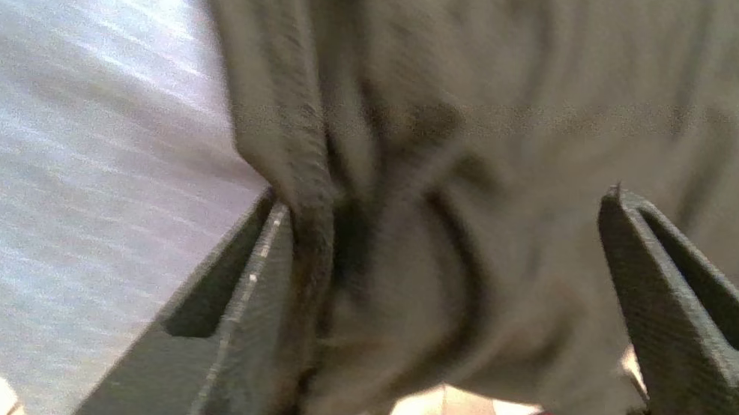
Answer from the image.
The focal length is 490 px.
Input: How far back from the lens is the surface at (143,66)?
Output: 14.4 centimetres
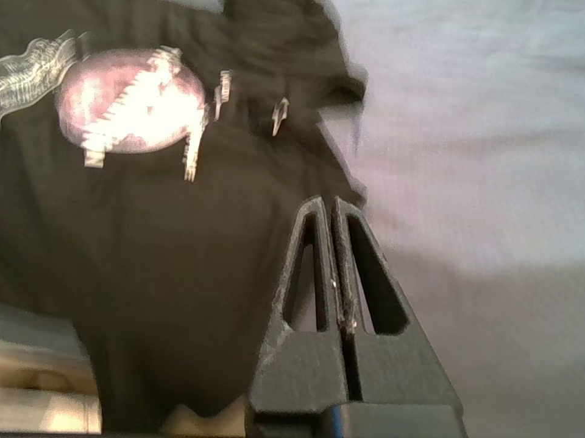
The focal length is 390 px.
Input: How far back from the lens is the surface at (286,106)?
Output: 33.4 centimetres
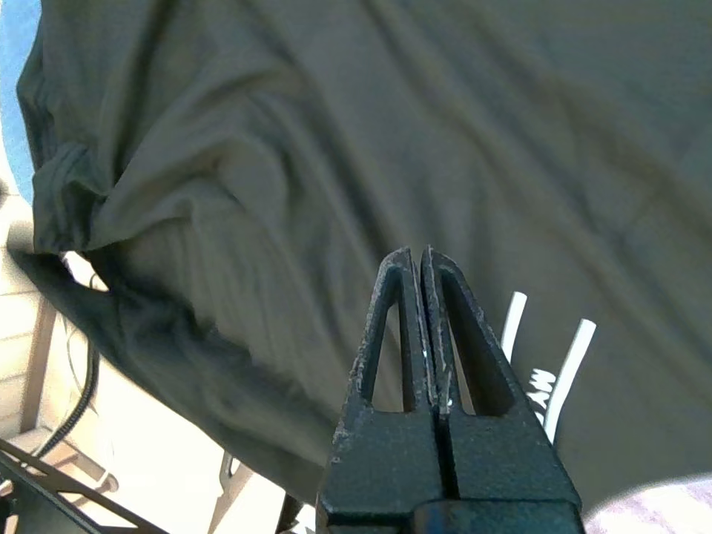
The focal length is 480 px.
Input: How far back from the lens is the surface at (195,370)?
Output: 25.5 centimetres
